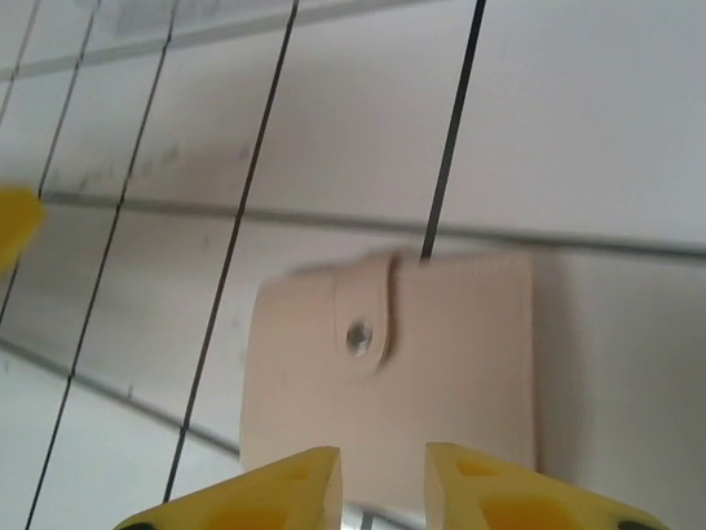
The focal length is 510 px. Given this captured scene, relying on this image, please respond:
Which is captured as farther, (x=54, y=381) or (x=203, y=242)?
(x=54, y=381)

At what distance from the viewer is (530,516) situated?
0.069 meters

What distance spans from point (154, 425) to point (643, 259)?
21.4 cm

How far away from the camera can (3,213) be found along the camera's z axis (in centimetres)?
20.0

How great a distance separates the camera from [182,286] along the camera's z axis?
0.251m

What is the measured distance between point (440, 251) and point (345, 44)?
0.111 m

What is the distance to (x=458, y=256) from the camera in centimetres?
17.7

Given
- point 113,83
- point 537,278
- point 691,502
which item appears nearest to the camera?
point 691,502

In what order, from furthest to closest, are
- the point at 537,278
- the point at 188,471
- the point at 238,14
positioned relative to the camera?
the point at 238,14 → the point at 188,471 → the point at 537,278

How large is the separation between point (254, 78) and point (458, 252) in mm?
149

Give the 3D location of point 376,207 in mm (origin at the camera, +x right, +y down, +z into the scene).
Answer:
(9, -22, 200)

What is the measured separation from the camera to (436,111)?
195 mm

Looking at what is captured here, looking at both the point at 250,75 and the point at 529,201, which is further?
the point at 250,75

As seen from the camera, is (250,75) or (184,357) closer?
(184,357)

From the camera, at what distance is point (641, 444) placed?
13.3 centimetres

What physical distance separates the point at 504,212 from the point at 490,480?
0.374 ft

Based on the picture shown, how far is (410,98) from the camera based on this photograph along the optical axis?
8.01 inches

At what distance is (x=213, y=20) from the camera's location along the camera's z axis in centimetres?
29.0

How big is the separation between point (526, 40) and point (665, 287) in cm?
9.9

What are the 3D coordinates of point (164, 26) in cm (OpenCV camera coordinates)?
(-11.4, -14.5, 31.7)

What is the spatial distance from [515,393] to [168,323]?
17.4cm

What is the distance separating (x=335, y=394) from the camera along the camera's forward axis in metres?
0.172

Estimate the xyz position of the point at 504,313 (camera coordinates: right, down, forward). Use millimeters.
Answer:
(45, 14, 149)
